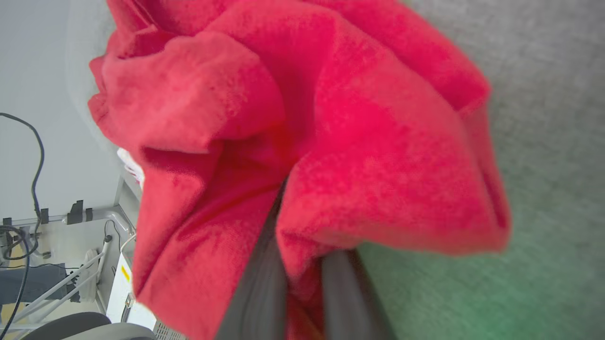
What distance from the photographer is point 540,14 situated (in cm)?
5.6

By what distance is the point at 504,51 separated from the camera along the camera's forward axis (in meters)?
0.06

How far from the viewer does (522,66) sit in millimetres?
58

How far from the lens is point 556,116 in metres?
0.05

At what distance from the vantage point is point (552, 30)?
5.5cm

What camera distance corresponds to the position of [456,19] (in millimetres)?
69

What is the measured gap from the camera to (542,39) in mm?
56

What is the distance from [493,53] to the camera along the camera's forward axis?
0.06m

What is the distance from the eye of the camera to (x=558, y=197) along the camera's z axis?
52mm
